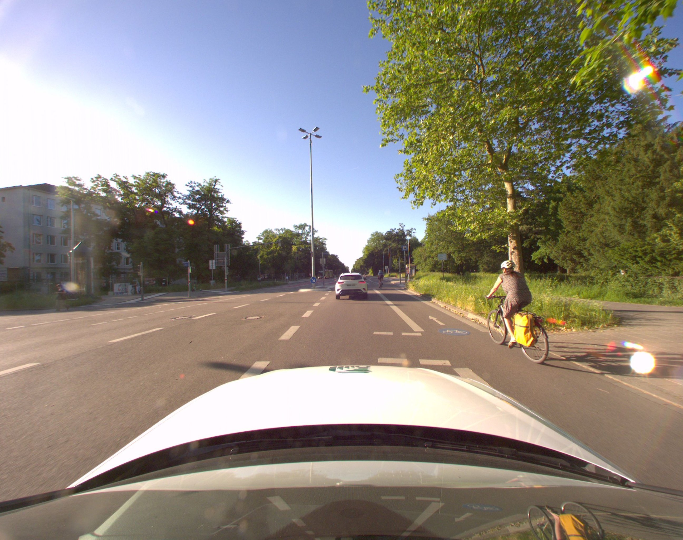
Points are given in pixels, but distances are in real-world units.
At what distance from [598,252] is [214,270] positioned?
47.1 metres

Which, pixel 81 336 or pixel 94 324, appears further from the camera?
pixel 94 324

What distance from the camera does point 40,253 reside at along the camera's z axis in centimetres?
4406

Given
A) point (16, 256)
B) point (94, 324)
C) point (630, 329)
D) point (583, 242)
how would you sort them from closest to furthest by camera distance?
point (630, 329)
point (94, 324)
point (583, 242)
point (16, 256)

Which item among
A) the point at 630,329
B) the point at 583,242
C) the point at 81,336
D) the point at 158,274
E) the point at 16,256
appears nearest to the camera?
the point at 630,329

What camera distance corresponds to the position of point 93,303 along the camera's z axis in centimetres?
2160

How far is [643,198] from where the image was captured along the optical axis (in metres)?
21.7

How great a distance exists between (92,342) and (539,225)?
190 ft

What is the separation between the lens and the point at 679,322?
616 centimetres

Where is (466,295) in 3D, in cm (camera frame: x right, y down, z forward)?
(428, 97, 909)

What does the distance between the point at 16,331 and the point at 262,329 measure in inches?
339

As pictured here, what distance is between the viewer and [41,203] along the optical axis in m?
44.2

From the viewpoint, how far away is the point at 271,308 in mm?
10933

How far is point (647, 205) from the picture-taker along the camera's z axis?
21.6m

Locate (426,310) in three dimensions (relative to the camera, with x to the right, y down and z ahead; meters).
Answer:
(3.03, 1.57, 9.69)

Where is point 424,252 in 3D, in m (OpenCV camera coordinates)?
(21.30, -4.12, 69.27)

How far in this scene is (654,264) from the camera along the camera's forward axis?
20.2m

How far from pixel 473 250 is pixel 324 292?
67.1 metres

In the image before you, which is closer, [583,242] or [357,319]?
[357,319]

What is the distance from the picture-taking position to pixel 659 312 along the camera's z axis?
7.57 metres

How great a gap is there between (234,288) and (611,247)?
41.5 meters

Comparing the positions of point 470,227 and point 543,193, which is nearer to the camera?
point 470,227

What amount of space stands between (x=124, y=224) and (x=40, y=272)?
1619 cm
